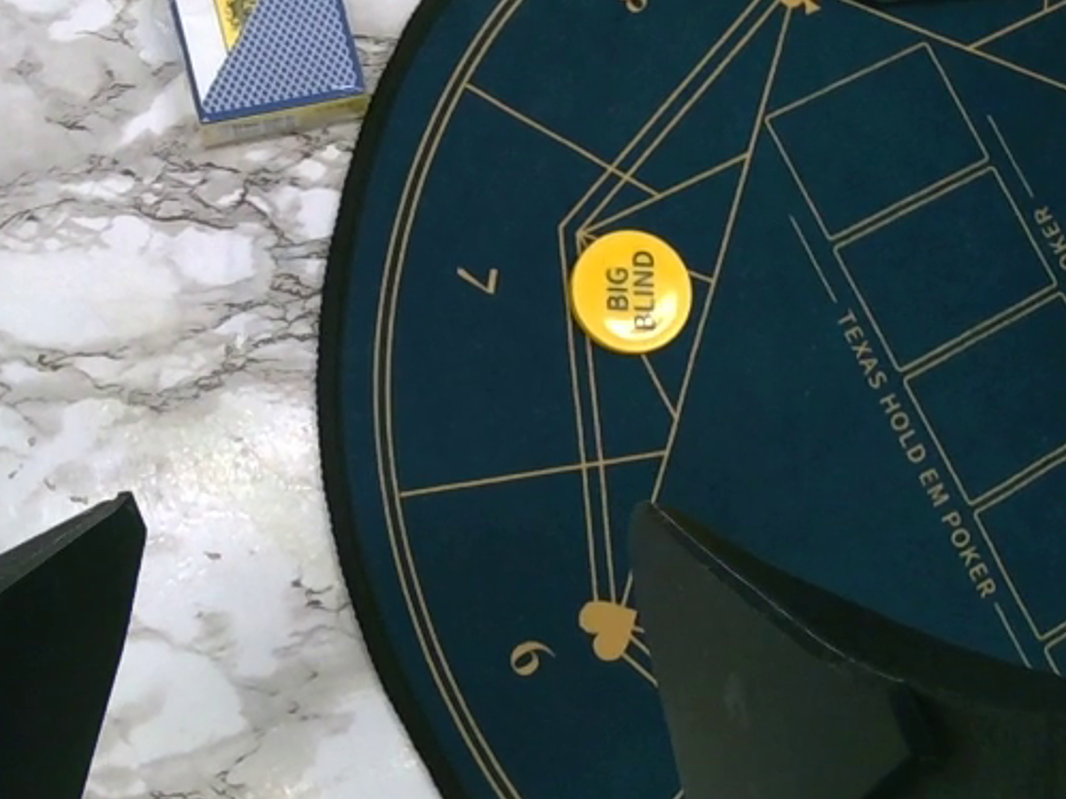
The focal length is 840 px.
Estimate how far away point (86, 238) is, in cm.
32.4
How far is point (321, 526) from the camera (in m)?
0.32
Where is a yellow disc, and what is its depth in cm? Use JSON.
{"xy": [629, 289], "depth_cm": 33.7}
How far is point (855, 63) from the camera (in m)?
0.37
